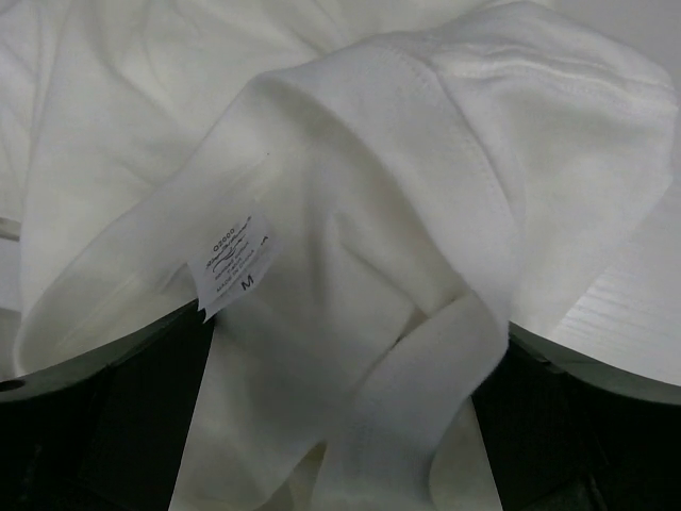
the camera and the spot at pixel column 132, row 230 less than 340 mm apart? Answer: yes
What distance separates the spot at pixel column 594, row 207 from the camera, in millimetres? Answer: ~147 mm
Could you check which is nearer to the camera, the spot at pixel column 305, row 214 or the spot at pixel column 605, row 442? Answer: the spot at pixel column 605, row 442
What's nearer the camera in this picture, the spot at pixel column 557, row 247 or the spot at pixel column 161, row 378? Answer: the spot at pixel column 161, row 378
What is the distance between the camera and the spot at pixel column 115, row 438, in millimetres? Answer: ~85 mm
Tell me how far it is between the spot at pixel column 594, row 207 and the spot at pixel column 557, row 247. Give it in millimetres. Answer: ~19 mm
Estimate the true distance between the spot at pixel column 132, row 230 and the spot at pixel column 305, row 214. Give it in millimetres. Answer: ~67 mm
